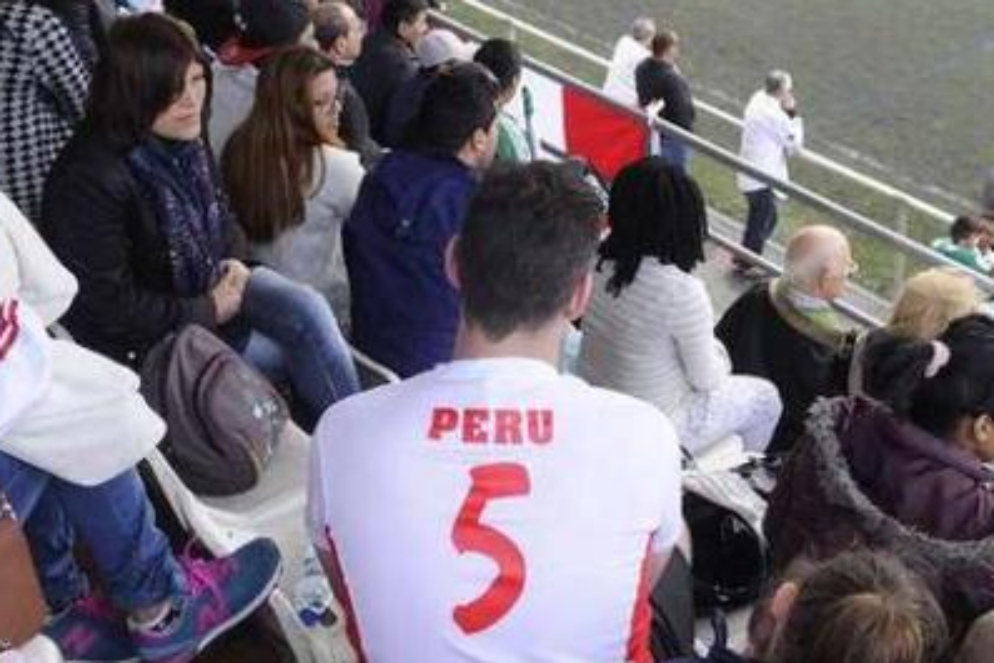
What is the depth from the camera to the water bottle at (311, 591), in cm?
352.5
